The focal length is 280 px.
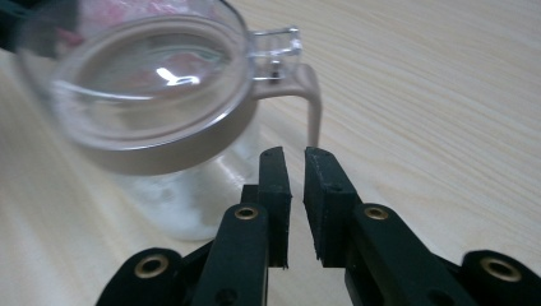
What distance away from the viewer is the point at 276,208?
0.240ft

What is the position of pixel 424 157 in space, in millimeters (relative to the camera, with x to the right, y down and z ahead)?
(109, 3, 196)

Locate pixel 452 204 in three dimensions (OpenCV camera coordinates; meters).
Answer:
(0.115, 0.033, 0.174)

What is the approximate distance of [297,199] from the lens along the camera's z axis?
177 millimetres

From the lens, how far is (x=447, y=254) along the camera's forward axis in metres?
0.157

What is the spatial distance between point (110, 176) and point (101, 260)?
57mm

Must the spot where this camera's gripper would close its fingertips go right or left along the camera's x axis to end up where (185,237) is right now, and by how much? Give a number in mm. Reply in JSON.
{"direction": "left", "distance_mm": 58}

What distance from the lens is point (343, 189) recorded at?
0.250 ft

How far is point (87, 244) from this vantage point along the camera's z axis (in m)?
0.162

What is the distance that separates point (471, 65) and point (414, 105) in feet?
0.281

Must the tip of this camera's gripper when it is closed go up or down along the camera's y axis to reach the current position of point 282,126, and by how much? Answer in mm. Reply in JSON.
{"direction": "up", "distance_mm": 26}

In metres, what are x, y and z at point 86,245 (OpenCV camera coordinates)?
(-0.108, 0.055, 0.162)

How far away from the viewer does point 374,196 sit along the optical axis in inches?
7.02

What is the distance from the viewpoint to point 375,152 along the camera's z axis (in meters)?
0.199

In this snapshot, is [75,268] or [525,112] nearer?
[75,268]

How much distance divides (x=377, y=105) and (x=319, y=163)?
159mm

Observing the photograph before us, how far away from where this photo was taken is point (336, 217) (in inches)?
2.97

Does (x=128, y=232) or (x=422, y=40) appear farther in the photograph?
(x=422, y=40)

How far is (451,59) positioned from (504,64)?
0.047 metres

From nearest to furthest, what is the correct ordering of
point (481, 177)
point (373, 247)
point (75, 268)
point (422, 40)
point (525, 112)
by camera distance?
point (373, 247), point (75, 268), point (481, 177), point (525, 112), point (422, 40)

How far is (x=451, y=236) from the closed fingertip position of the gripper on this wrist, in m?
0.118

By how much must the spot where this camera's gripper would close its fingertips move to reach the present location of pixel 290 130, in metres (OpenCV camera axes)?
(0.006, -0.023, 0.099)

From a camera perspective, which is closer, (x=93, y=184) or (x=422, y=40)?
(x=93, y=184)

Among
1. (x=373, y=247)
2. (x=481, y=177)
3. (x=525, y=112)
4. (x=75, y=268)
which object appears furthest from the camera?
(x=525, y=112)

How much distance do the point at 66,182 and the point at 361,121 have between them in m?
0.216

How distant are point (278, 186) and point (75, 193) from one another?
0.170 metres

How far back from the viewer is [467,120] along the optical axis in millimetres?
216
